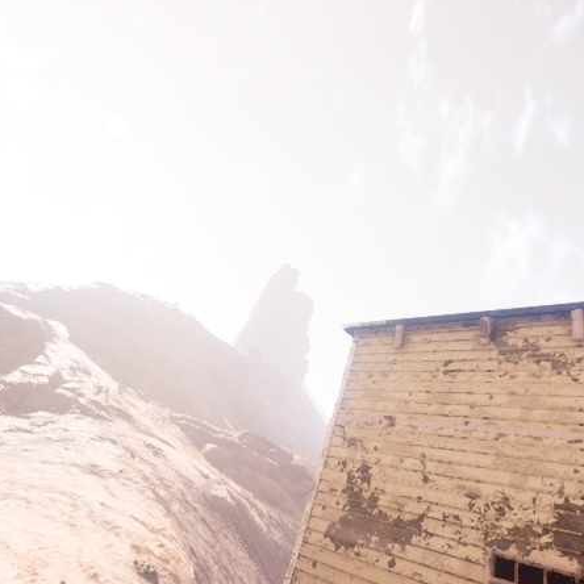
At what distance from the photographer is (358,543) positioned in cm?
691

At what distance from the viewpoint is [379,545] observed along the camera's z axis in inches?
263

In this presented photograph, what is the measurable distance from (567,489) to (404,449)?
2528 mm

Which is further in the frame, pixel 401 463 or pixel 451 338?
pixel 451 338

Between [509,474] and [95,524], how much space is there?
1175 cm

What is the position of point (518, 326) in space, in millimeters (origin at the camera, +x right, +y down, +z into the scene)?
(4055, 640, 7297)

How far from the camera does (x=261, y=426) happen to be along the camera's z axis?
207 ft

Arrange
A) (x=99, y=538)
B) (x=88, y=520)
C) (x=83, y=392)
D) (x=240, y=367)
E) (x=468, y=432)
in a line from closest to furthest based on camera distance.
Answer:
(x=468, y=432)
(x=99, y=538)
(x=88, y=520)
(x=83, y=392)
(x=240, y=367)

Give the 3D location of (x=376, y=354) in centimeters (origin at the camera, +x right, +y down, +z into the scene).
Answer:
(186, 137, 903)

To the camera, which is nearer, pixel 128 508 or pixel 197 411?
pixel 128 508

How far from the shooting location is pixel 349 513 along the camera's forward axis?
733 centimetres

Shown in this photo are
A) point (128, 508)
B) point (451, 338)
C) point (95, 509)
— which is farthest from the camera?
point (128, 508)

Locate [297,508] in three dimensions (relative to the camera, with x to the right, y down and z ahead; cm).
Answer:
(58, 1744, 3383)

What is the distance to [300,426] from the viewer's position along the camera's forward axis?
75.8m

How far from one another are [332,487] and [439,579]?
2413mm

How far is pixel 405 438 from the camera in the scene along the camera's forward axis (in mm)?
7452

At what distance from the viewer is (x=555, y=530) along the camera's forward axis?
5.36 m

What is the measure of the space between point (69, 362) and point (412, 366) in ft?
90.4

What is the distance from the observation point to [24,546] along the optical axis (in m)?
9.88

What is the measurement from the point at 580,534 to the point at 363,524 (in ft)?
10.5

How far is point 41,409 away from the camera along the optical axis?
22.5m

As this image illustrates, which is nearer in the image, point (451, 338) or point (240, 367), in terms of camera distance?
point (451, 338)

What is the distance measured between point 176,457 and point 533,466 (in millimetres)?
20191
